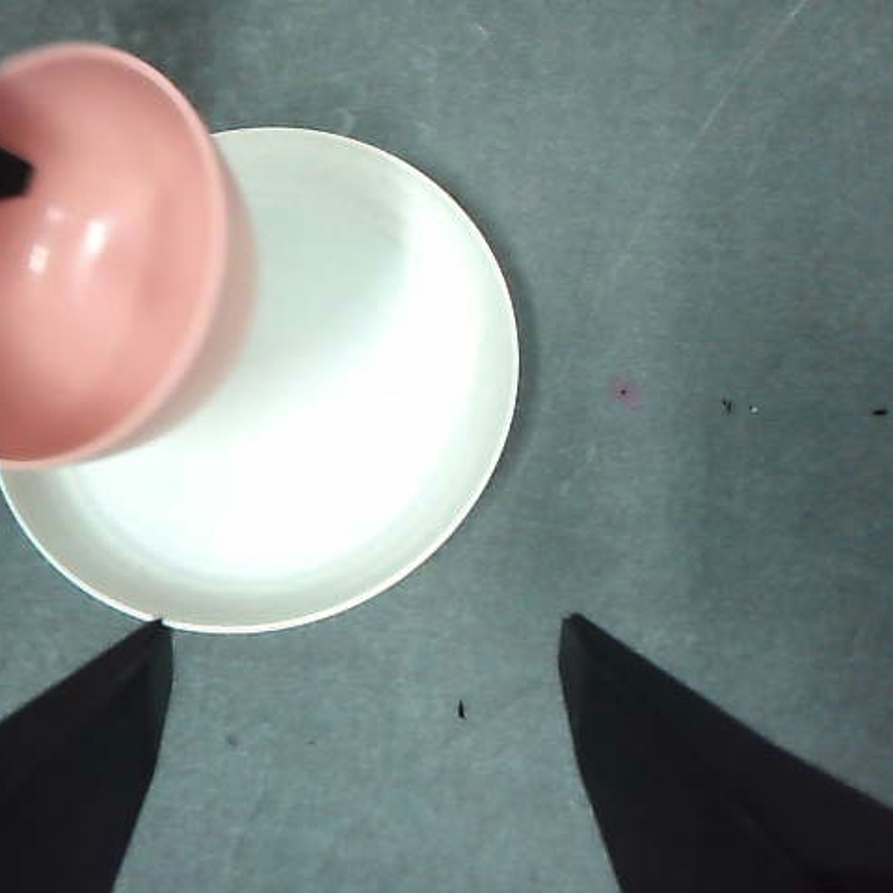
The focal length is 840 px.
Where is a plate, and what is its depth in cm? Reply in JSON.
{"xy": [348, 391], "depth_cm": 32.7}
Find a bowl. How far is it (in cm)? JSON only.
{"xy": [60, 261], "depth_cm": 27.3}
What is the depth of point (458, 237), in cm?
32.4
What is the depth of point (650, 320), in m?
0.33
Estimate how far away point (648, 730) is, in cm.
9.1
